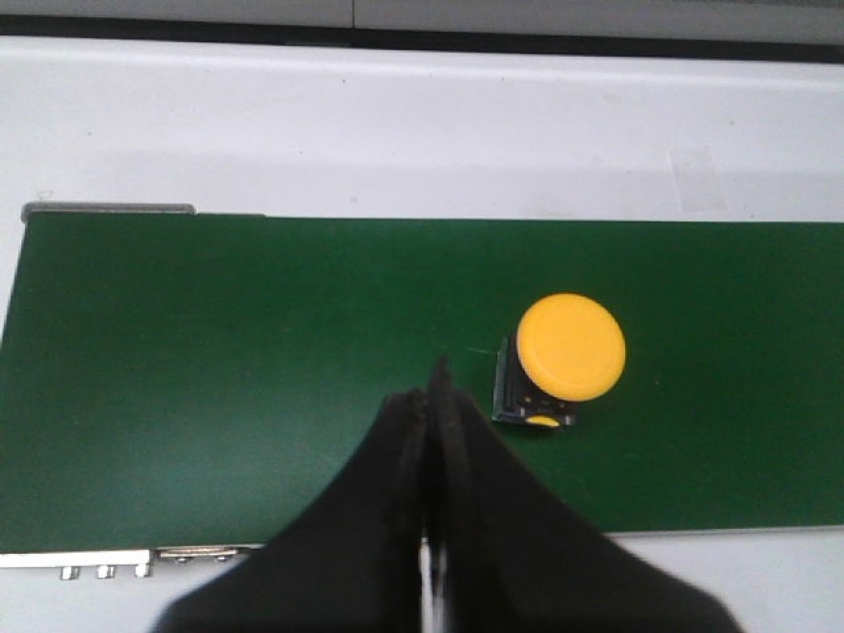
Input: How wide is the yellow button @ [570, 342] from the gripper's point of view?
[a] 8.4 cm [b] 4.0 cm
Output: b
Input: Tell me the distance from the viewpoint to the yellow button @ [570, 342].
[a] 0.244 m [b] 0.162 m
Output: a
